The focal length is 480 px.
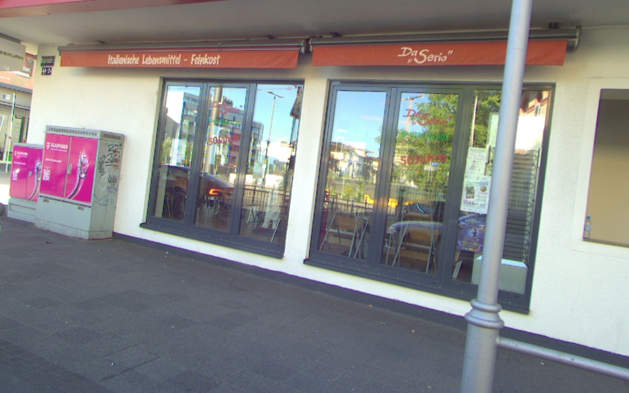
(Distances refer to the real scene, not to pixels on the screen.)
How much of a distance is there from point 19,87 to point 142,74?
2199cm

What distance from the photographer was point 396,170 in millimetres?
6220

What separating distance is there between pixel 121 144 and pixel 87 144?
530mm

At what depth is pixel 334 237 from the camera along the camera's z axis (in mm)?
6906

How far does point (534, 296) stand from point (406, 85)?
2.69m

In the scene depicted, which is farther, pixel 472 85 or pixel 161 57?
pixel 161 57

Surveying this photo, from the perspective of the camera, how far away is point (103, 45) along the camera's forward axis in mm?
7914

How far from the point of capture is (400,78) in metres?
5.98

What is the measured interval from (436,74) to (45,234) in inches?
258

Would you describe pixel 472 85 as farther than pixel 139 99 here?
No

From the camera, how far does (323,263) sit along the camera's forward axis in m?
6.44

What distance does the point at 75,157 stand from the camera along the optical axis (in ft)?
25.5

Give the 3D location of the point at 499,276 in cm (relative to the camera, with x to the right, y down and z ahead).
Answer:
(205, 86, 561)

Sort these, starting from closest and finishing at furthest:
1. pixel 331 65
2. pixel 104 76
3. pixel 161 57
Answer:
pixel 331 65 < pixel 161 57 < pixel 104 76

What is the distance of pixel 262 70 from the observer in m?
6.77

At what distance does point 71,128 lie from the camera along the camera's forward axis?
8.59 meters

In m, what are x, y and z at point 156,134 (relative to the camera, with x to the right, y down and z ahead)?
(-2.58, -0.98, 7.75)

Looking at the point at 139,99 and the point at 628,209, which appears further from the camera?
the point at 139,99

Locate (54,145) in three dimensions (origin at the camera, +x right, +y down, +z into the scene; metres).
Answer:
(-4.47, -0.84, 8.00)

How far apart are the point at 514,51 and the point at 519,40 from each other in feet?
0.17

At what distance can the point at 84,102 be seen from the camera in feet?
27.8

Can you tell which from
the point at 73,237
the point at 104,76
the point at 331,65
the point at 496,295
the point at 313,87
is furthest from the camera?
the point at 104,76

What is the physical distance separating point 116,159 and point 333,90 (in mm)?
3943
